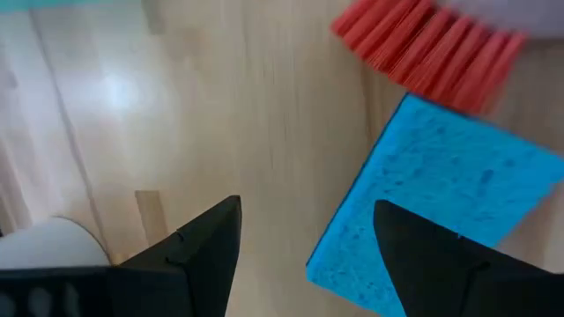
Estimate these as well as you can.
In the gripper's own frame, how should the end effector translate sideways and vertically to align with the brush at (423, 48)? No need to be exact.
right by 40 millimeters and up by 59 millimeters

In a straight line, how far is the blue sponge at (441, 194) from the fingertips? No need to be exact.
56 millimeters

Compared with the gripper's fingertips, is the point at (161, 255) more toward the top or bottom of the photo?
bottom

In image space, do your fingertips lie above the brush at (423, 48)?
no

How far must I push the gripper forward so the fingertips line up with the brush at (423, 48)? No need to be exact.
14 millimeters

